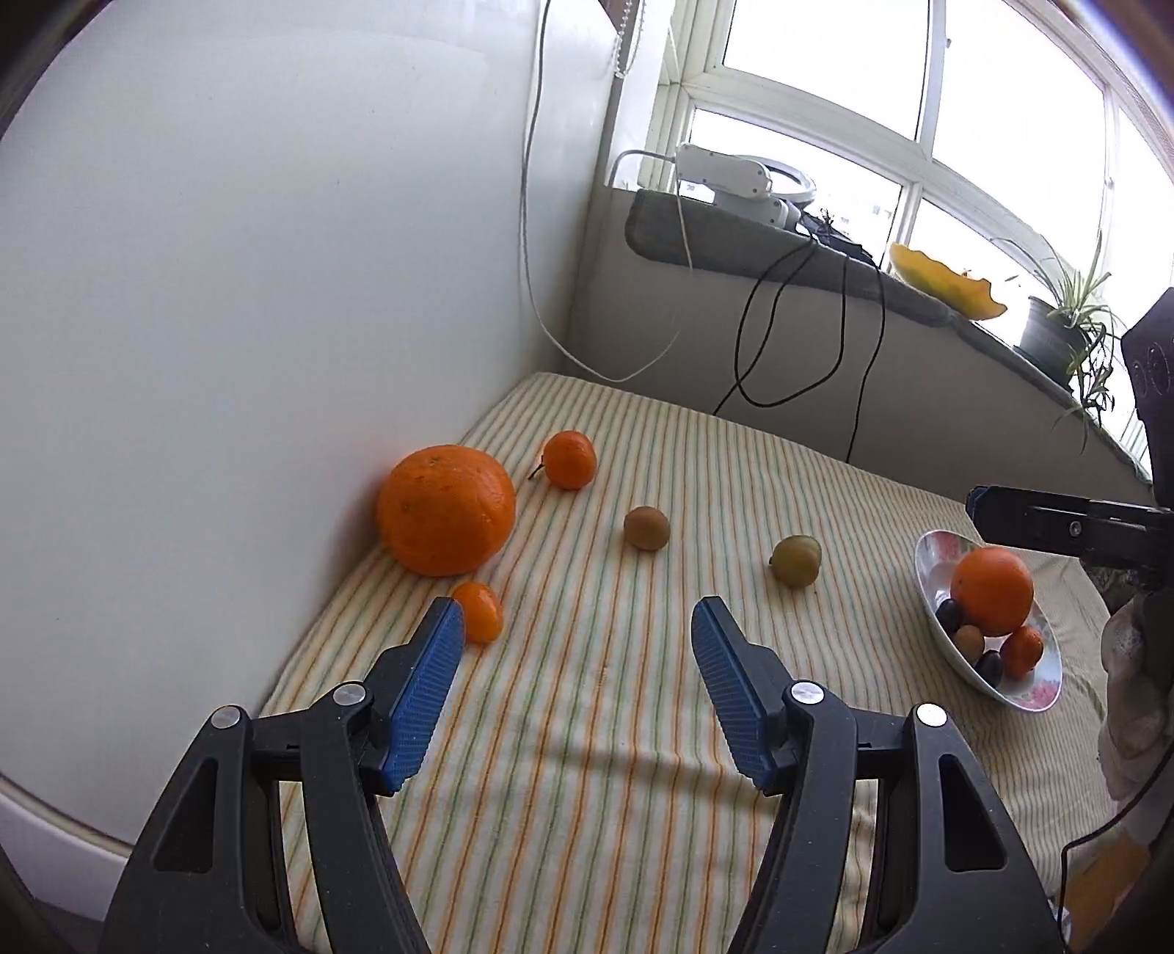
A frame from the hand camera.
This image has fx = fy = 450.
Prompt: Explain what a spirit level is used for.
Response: A spirit level is used to check whether a surface is perfectly horizontal or vertical.

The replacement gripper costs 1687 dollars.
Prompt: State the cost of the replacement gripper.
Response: The replacement gripper costs 1687 dollars.

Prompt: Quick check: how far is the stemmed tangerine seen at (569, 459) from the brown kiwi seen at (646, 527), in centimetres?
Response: 6 cm

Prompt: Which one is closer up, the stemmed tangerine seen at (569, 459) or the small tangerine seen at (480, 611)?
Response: the small tangerine

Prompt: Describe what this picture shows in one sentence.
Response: A robot gripper is open over a striped cloth with several round fruits on it, beside a bowl of more fruit and near a window.

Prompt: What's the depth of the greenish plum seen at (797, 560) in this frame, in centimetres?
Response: 25 cm

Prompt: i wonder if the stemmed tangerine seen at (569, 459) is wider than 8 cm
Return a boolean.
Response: false

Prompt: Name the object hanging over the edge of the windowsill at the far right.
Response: A potted plant

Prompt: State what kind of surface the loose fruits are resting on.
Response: They are resting on a surface covered with a striped cloth.

